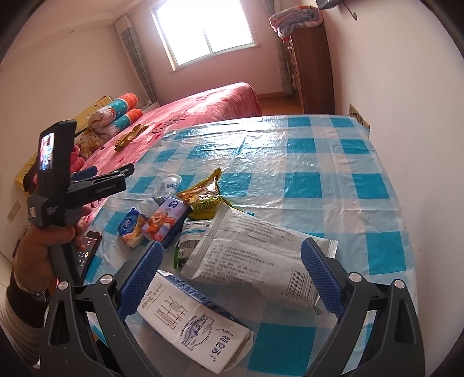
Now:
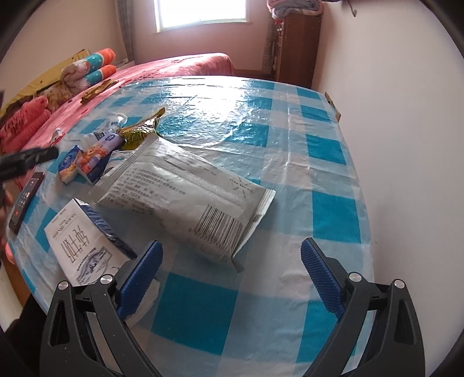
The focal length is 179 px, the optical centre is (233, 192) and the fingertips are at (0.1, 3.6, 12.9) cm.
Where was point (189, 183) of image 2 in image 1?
[273, 254]
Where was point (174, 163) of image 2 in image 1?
[256, 237]
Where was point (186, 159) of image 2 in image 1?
[264, 230]
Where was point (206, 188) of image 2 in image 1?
[287, 254]
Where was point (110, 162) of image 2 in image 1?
[185, 234]
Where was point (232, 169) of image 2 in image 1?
[298, 226]
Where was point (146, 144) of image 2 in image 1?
[220, 216]
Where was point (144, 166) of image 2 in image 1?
[230, 244]
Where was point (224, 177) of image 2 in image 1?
[298, 241]
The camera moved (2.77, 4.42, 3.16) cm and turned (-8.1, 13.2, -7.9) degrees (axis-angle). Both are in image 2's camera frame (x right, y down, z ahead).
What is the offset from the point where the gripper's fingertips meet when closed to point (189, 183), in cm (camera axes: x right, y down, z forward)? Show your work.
Match in image 1: (273, 254)
Lens distortion: too large to triangulate
Estimated depth ≈ 13.6 cm
Right of the camera = (x - centre x) × depth / focal length = (189 - 233) × 13.6 / 179 = -3.3 cm
Down from the camera = (y - centre y) × depth / focal length = (183 - 192) × 13.6 / 179 = -0.7 cm
Offset = (right, down, depth) - fingertips = (-3.3, -0.7, 13.6) - (0.1, 3.6, 12.9) = (-3.4, -4.3, 0.7) cm
Is that point where the fingertips would close? no
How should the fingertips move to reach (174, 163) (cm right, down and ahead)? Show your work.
Match in image 1: (256, 237)
Lens distortion: small
Corrected for the turn = (256, 237) rotated by (8.1, -13.2, 7.9) degrees = (210, 211)
Shift in y = 211 - 163 = 48 px
Pixels from centre = 211 - 192 = 19 px
Depth = (focal length × move down - pixels from centre × move ahead) / shift = (179 × 4.42 - 19 × 3.16) / 48 = (791.18 - 60.04) / 48 = 731.14 / 48 = 15.2 cm
Right of the camera ≈ -5.2 cm
Down from the camera ≈ -2.6 cm
Offset = (right, down, depth) - fingertips = (-5.2, -2.6, 15.2) - (0.1, 3.6, 12.9) = (-5.3, -6.2, 2.3) cm
Is that point where the fingertips would close? no
